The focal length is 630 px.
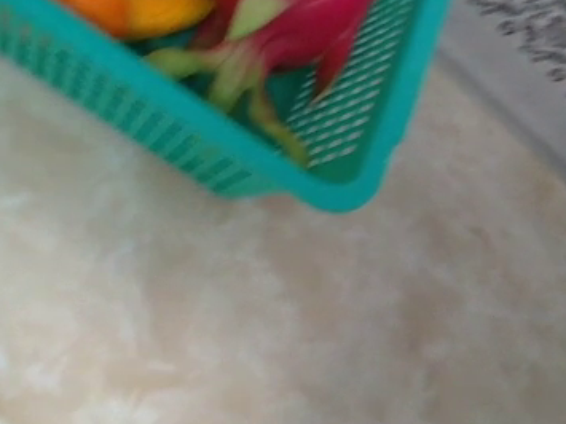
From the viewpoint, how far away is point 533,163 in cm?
55.6

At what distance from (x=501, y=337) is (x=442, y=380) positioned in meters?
0.07

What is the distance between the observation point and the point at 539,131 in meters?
0.57

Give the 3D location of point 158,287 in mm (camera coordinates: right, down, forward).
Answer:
(-70, 42, 348)

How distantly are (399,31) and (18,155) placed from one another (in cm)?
23.0

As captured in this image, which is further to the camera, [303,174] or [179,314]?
[179,314]

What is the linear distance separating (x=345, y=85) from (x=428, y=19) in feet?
0.20

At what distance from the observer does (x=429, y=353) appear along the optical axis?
1.410 ft

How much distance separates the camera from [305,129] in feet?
1.26

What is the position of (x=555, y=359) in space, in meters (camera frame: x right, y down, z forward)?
(0.208, 0.113, 0.490)

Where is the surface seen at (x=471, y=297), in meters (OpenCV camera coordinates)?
(0.137, 0.063, 0.466)

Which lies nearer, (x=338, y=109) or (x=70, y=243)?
(x=70, y=243)

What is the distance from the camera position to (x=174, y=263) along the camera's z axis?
357 mm

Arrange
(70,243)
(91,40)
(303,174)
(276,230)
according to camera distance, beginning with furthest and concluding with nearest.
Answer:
(276,230), (70,243), (303,174), (91,40)

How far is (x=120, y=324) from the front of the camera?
330 millimetres

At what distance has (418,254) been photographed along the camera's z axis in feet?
1.49

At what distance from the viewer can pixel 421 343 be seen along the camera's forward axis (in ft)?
1.41

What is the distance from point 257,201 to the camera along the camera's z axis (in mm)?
399

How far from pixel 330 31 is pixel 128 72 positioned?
0.498ft

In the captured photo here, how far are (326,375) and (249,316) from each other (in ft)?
0.20

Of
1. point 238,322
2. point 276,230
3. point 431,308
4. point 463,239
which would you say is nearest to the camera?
point 238,322

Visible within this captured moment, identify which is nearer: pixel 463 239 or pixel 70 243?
pixel 70 243

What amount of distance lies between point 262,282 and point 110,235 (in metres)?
0.10
